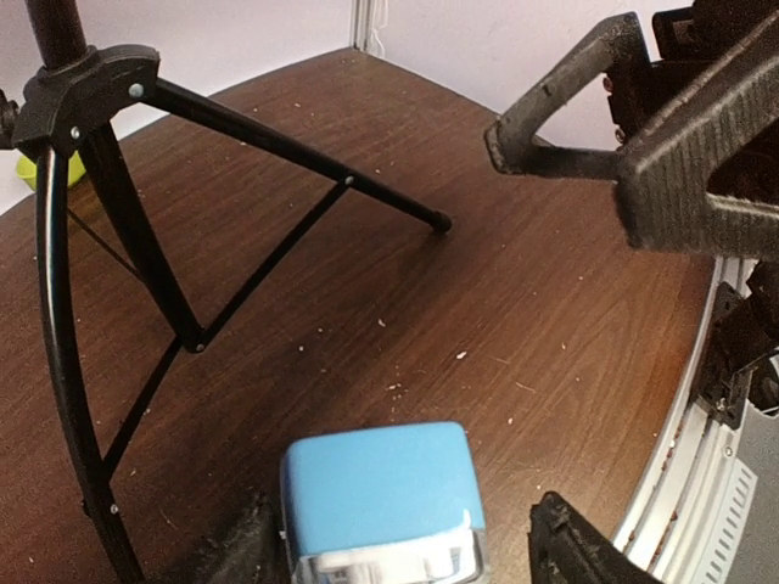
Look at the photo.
[request] Give the straight-line distance between the thin black rod at pixel [52, 167] and the tool tip. In mm, please. Just the number.
[reply] 159
